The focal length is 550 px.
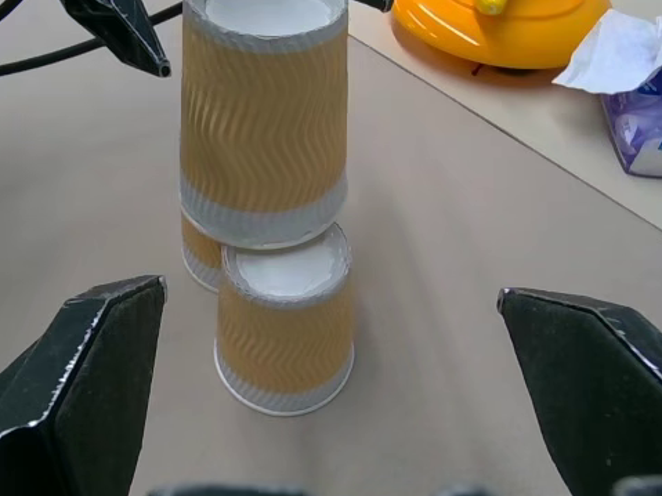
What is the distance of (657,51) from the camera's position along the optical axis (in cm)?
39.4

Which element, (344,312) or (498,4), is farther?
(498,4)

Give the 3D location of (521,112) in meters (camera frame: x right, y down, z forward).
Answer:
(0.146, -0.104, 0.432)

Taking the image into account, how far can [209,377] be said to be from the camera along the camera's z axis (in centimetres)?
26.9

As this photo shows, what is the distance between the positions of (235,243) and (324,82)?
0.07m

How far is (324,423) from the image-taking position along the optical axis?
259 millimetres

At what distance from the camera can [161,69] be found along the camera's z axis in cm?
15.1

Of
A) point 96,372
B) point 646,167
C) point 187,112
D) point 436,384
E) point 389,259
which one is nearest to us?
point 96,372

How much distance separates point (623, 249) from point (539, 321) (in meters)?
0.30

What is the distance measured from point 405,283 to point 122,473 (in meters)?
0.25

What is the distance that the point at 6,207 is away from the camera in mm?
326

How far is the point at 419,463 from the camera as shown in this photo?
25.1 centimetres

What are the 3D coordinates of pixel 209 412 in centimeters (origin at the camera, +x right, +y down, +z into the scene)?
(-5.9, 7.9, 25.8)

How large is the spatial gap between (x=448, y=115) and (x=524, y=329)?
0.35 m

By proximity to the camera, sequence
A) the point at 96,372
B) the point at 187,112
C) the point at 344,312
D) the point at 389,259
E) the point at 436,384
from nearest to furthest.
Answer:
the point at 96,372 → the point at 187,112 → the point at 344,312 → the point at 436,384 → the point at 389,259

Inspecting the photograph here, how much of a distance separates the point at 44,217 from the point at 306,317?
20.5cm

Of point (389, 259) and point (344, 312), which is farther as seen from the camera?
point (389, 259)

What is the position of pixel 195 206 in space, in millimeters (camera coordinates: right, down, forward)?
(-54, -16, 214)

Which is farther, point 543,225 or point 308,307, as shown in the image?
point 543,225

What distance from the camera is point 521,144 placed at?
1.339ft

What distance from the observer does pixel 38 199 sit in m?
0.33

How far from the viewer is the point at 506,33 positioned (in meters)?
0.43
